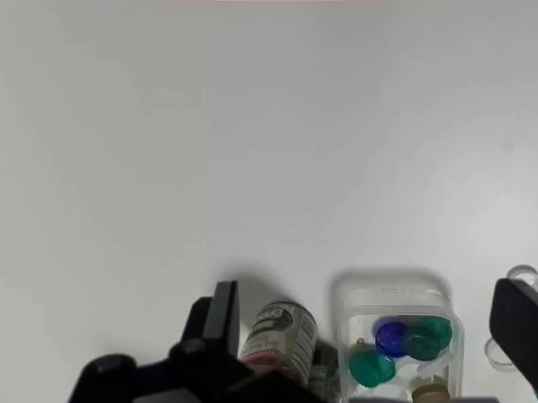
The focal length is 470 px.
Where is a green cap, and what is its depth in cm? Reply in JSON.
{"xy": [371, 367], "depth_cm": 49.9}
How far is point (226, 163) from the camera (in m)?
0.454
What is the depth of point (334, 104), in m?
0.408
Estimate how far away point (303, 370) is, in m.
0.444
